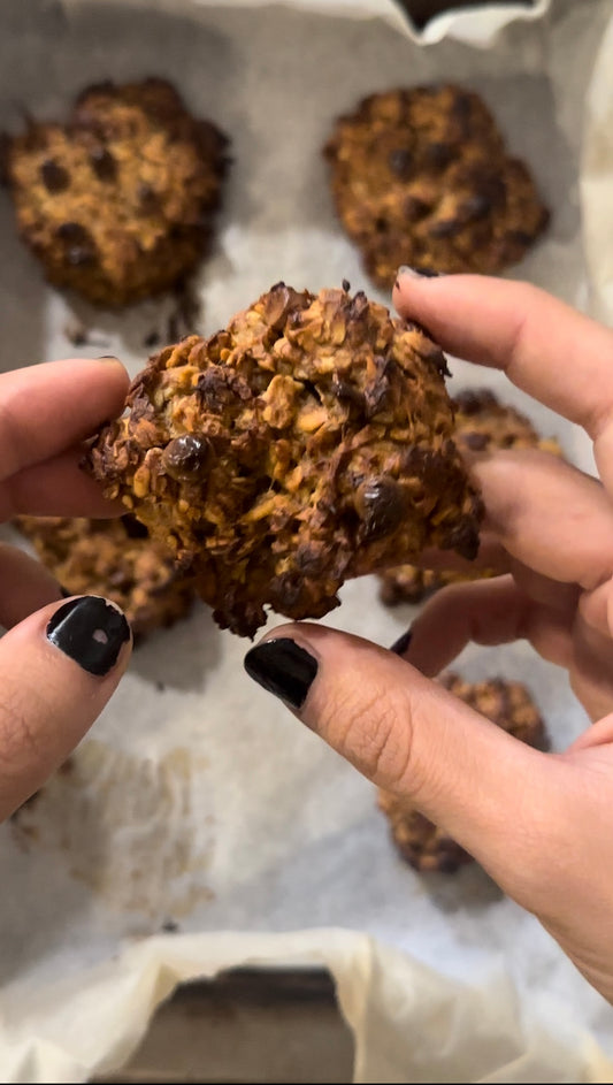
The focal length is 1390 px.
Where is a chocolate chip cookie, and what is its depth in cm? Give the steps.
Pixel: (292, 452)
Endpoints: (102, 483), (451, 428)
Size in pixels = √((451 - 102)² + (483 - 428)²) = 353 px
Physical size ≈ 7.6 cm
Depth = focal length · physical size / size in pixels = 1390 · 7.6 / 353 = 29.9 cm
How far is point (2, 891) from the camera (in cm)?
43.1
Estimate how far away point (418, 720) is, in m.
0.294
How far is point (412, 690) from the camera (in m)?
0.296
